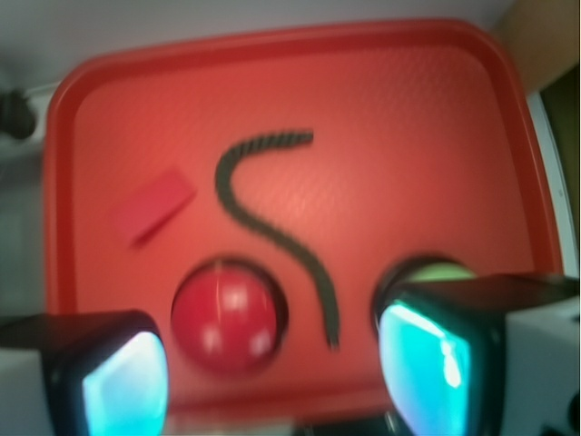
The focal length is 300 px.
Say the depth of the point at column 122, row 230. In mm, please. Answer in JSON. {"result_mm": 223}
Estimate the camera's range to the point at column 130, row 144. In mm, please. Answer in JSON. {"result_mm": 245}
Could you estimate how far the point at column 355, row 332 is from the camera (mm)? Answer in JSON. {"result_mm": 227}
